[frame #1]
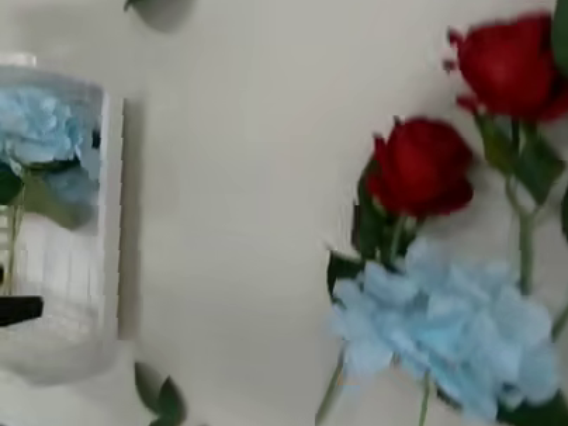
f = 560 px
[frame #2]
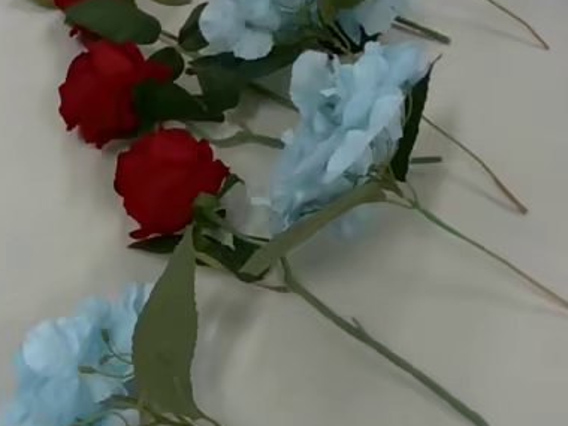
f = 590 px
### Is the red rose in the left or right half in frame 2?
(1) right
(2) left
2

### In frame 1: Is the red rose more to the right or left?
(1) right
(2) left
1

